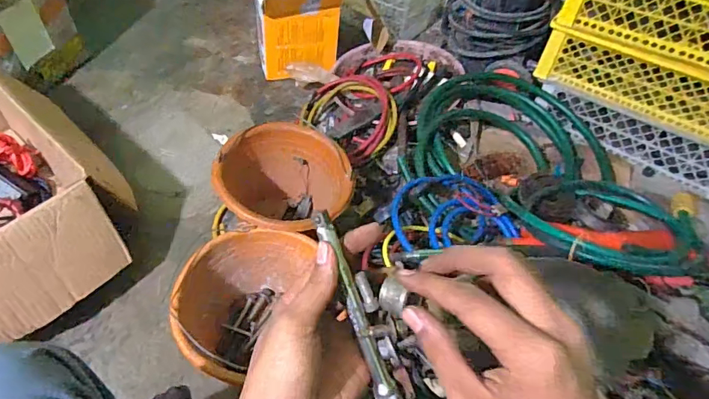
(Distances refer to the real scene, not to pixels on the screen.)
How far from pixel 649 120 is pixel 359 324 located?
976mm

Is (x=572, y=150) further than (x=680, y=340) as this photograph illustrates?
Yes

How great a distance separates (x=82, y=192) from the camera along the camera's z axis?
0.724 metres

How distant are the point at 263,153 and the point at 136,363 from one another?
0.439 metres

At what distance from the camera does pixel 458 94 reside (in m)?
1.125

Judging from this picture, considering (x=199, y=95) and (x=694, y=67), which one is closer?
(x=694, y=67)

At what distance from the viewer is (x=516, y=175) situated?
42.47 inches

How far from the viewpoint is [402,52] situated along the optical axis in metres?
1.266

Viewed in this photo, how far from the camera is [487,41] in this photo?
3.820ft

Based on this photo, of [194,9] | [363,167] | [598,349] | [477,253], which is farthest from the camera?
[194,9]

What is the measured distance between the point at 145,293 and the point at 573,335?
76.6 cm

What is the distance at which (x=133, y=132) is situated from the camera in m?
1.062

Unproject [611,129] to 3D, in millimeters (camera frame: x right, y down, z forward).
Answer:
(561, -159, 1109)

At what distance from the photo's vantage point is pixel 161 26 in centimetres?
132.0

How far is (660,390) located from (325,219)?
0.713 meters

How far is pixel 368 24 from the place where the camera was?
1228 mm

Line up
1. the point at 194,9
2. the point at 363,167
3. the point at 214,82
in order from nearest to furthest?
the point at 363,167
the point at 214,82
the point at 194,9

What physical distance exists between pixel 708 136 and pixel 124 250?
3.701 feet

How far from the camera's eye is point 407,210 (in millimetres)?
913

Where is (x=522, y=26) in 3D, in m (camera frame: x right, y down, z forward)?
(0.389, -0.409, 1.136)

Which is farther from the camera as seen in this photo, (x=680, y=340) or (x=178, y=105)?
(x=178, y=105)

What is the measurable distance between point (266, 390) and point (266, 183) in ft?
2.291

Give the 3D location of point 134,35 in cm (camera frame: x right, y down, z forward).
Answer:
(-63.9, -47.4, 127.7)
